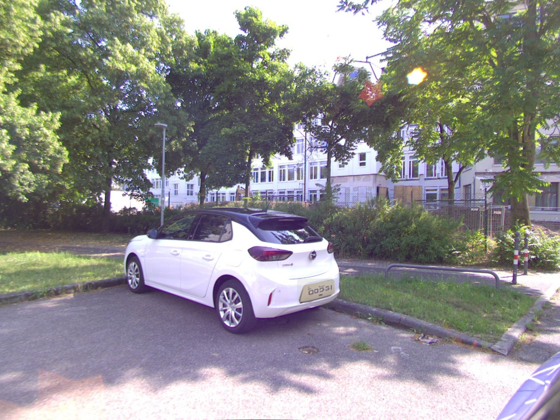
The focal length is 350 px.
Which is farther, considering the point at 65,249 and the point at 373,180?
the point at 373,180

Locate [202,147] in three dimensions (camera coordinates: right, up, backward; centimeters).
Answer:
(-311, 243, -1381)

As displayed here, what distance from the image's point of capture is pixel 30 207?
20.7 m

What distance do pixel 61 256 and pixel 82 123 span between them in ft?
18.1

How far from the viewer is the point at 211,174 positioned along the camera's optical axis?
13.5 meters

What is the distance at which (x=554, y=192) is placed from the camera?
3471 cm

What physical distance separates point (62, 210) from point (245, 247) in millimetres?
19100

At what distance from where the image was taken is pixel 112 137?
14.2 metres

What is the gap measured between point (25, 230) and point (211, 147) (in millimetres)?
13724

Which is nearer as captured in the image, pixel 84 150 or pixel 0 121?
pixel 0 121

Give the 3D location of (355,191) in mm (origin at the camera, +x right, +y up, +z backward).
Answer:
(9678, 2282, -45364)

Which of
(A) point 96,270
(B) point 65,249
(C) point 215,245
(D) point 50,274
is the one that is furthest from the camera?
(B) point 65,249

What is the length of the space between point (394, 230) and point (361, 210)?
1.18 m

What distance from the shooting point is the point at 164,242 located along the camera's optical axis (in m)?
4.83

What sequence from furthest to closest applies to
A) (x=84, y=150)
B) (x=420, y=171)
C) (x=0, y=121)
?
1. (x=420, y=171)
2. (x=84, y=150)
3. (x=0, y=121)

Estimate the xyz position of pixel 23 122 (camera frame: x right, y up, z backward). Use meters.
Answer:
(-7.08, 2.32, -9.18)

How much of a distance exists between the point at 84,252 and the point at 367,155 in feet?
125

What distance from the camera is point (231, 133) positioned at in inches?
517

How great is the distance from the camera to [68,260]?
8.66m

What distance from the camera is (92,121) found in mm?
13224

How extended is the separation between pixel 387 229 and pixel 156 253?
322 inches

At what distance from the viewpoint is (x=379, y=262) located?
409 inches

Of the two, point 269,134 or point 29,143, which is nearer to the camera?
point 29,143
